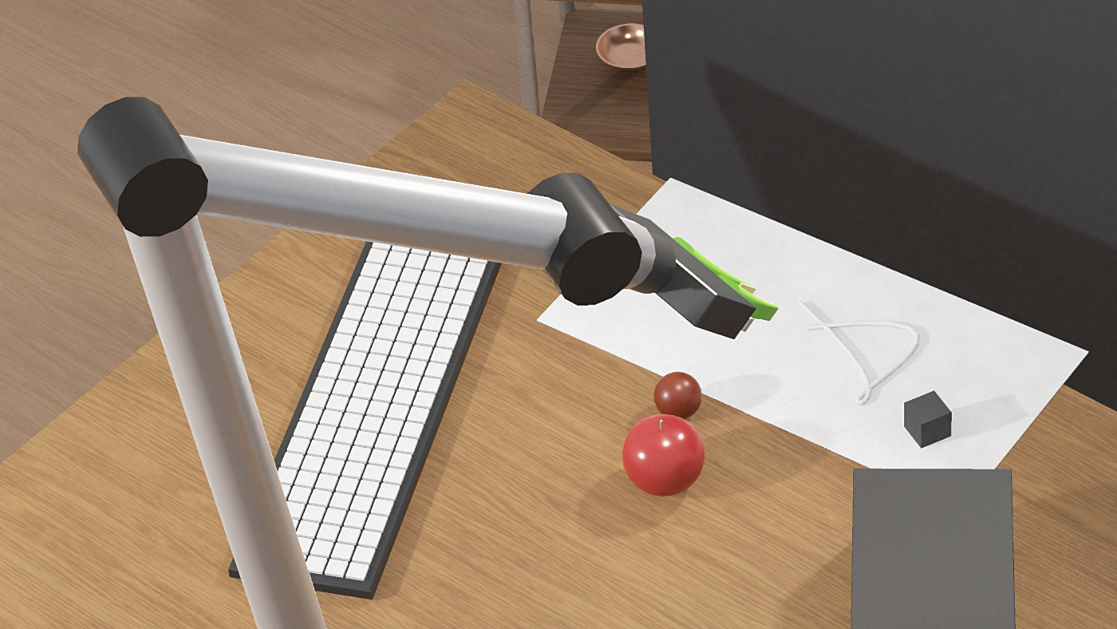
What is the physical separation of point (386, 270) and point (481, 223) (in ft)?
2.886

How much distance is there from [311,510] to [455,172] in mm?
462

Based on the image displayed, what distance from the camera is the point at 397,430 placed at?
3.540 meters

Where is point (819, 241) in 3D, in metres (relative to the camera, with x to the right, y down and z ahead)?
(0.243, -0.068, 3.703)

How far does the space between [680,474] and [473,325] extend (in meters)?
0.293

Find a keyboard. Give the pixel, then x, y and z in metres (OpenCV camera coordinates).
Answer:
[376,408], at (-0.163, 0.084, 3.561)

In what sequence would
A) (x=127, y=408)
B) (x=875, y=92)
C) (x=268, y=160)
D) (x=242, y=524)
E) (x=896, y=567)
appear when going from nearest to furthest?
(x=268, y=160)
(x=242, y=524)
(x=896, y=567)
(x=127, y=408)
(x=875, y=92)

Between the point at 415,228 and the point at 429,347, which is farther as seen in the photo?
the point at 429,347

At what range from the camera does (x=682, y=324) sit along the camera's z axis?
3.636m

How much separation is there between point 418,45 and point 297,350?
1347 mm

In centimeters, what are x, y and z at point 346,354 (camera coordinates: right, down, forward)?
(-19.3, 3.7, 361.6)

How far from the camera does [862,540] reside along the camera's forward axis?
331.2 cm

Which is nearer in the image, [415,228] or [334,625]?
[415,228]

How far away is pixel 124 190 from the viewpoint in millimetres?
2683

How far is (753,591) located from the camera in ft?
11.160

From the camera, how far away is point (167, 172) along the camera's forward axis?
8.829ft

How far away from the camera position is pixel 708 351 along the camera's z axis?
3.609m

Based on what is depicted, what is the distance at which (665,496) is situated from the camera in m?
3.486
